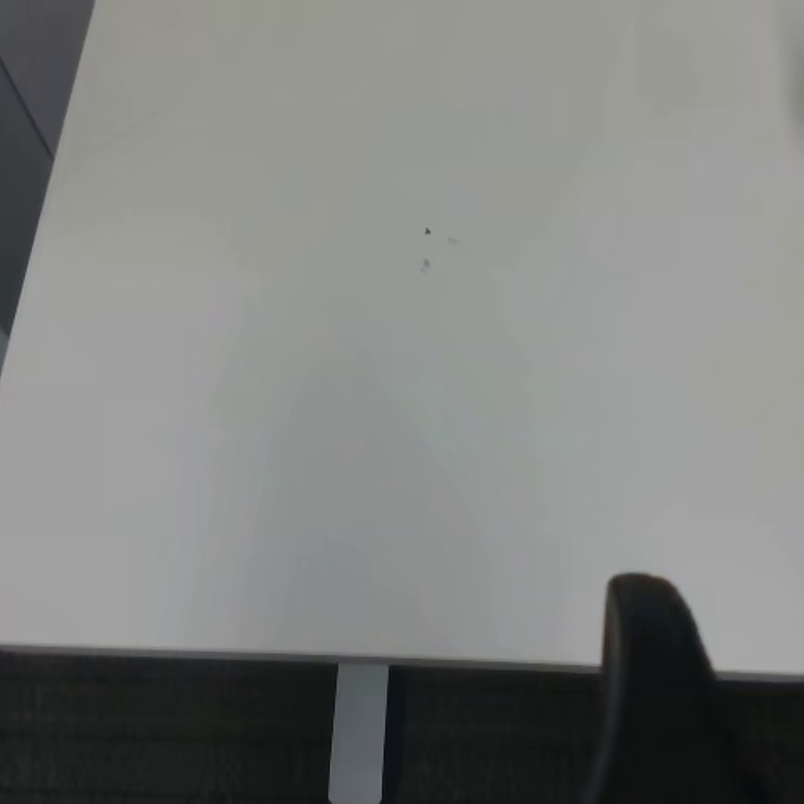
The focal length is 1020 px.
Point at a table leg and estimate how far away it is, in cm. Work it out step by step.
Pixel: (350, 695)
Edge pixels: (334, 733), (385, 735)
Apparent size = √((385 − 334)² + (735 − 733)²) = 51 px
Actual size ≈ 6.3 cm
Distance = focal length × actual size ÷ apparent size = 1020 × 6.3 ÷ 51 = 126.0 cm
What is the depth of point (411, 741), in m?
1.31
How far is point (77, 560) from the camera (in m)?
0.49
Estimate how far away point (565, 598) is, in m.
0.48
